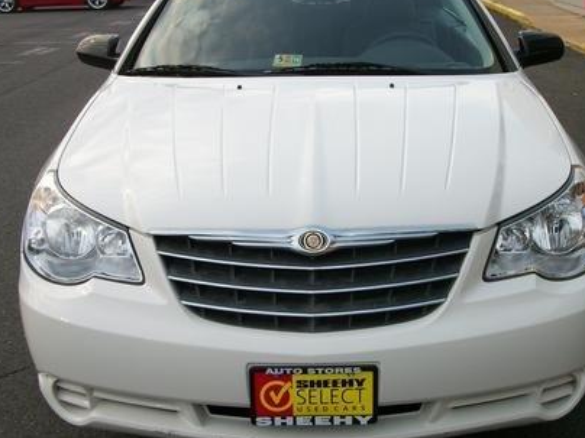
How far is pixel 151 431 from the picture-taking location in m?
2.84

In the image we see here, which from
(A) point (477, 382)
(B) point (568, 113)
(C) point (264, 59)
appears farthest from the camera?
(B) point (568, 113)

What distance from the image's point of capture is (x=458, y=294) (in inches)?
108

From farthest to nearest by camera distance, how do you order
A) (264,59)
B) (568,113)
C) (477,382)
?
(568,113), (264,59), (477,382)

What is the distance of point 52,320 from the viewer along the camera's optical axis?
9.40 feet

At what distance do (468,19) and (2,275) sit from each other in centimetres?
266

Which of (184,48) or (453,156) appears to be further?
(184,48)

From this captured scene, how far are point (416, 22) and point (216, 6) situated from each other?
0.90 m

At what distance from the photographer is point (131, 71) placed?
4.20 metres

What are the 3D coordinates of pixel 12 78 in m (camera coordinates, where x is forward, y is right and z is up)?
(12.96, -3.64, 1.83)

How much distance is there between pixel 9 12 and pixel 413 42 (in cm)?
2452

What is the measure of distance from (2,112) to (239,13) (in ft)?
21.4

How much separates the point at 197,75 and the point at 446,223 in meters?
1.62

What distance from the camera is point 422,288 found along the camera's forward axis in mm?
2756

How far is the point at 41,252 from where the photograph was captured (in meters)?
3.04

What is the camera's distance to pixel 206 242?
9.11ft

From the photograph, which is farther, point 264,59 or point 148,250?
point 264,59

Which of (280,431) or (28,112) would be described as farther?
(28,112)

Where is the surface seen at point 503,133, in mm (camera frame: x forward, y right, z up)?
(3212, 691, 280)

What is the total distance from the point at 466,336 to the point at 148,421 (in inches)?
37.0

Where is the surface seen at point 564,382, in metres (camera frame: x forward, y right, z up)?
(2.89, 0.80, -0.48)

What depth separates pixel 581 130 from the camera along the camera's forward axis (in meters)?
8.63

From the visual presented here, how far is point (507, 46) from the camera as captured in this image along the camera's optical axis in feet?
13.9
